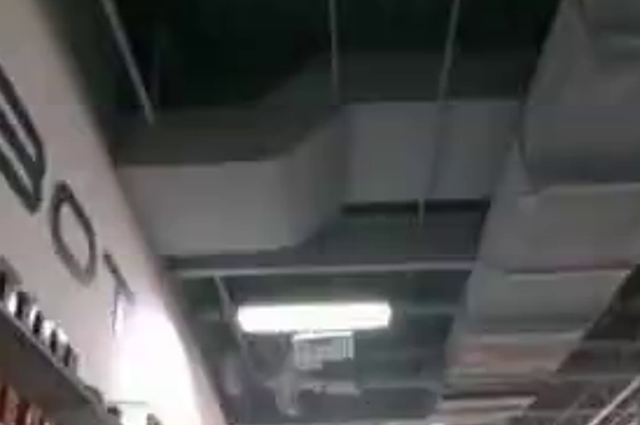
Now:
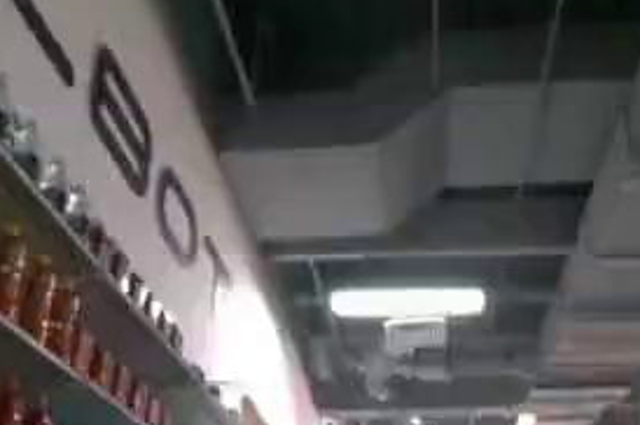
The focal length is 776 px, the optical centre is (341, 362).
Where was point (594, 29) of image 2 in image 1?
[487, 50]
